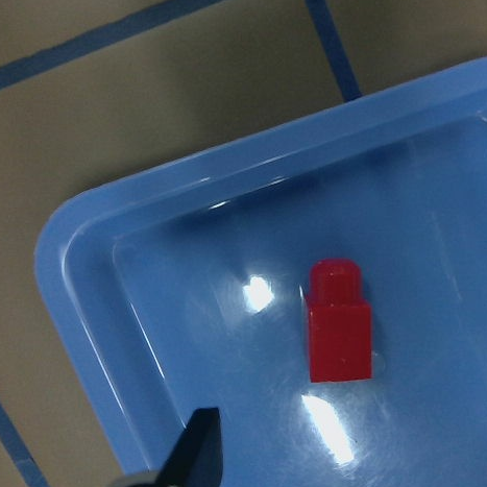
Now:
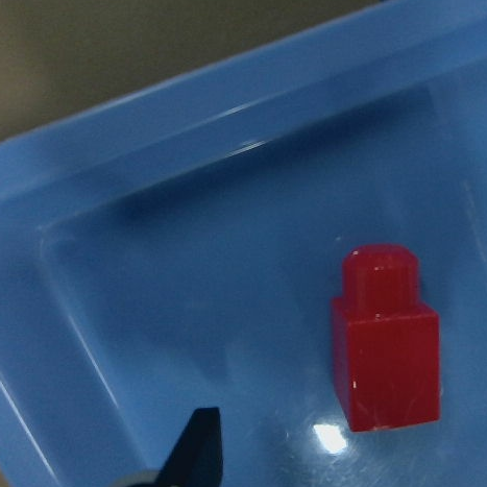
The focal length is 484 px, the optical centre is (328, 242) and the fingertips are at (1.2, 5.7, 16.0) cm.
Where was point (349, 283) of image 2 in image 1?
[314, 283]
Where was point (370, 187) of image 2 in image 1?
[332, 218]
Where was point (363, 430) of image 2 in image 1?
[319, 381]
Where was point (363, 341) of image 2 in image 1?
[320, 323]
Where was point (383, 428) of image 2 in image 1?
[332, 381]
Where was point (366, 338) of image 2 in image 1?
[322, 321]
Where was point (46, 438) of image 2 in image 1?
[115, 382]
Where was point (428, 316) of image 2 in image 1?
[364, 307]
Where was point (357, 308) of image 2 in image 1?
[318, 300]
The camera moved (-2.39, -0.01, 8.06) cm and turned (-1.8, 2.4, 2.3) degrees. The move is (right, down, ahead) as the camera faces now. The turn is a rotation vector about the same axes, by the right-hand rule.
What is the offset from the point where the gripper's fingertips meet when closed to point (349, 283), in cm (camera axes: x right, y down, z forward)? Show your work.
Same point in image 1: (314, 283)
Lens distortion: small
Corrected for the turn = (314, 283) rotated by (1.8, -2.4, -2.3) degrees = (295, 269)
Parallax in x = 295 - 349 = -54 px
Pixels from centre = 295 - 328 = -33 px
Depth = (focal length * move right - pixels from centre * move ahead) / parallax = (484 * (-2.39) - (-33) * 8.06) / (-54) = (-1156.76 - (-265.98)) / (-54) = -890.78 / (-54) = 16.5 cm
Right of the camera = (x - centre x) * depth / focal length = (349 - 328) * 16.5 / 484 = 0.7 cm
Down from the camera = (y - centre y) * depth / focal length = (283 - 242) * 16.5 / 484 = 1.4 cm
Offset = (right, down, depth) - fingertips = (0.7, 1.4, 16.5) - (1.2, 5.7, 16.0) = (-0.5, -4.3, 0.5) cm
Is that point where the fingertips would close? no
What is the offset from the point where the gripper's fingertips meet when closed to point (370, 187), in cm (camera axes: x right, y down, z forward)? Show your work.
Same point in image 1: (332, 218)
Lens distortion: small
Corrected for the turn = (332, 218) rotated by (1.8, -2.4, -2.3) degrees = (310, 203)
Parallax in x = 310 - 370 = -60 px
Pixels from centre = 310 - 328 = -18 px
Depth = (focal length * move right - pixels from centre * move ahead) / parallax = (484 * (-2.39) - (-18) * 8.06) / (-60) = (-1156.76 - (-145.08)) / (-60) = -1011.68 / (-60) = 16.9 cm
Right of the camera = (x - centre x) * depth / focal length = (370 - 328) * 16.9 / 484 = 1.5 cm
Down from the camera = (y - centre y) * depth / focal length = (187 - 242) * 16.9 / 484 = -1.9 cm
Offset = (right, down, depth) - fingertips = (1.5, -1.9, 16.9) - (1.2, 5.7, 16.0) = (0.3, -7.6, 0.9) cm
Is that point where the fingertips would close? no
